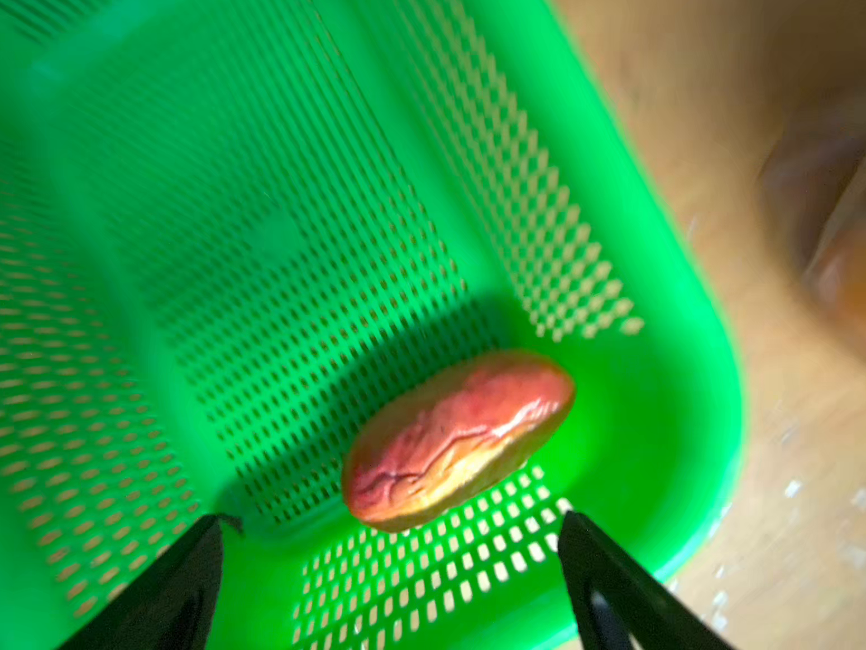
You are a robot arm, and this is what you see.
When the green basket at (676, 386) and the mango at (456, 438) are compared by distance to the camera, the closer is the green basket.
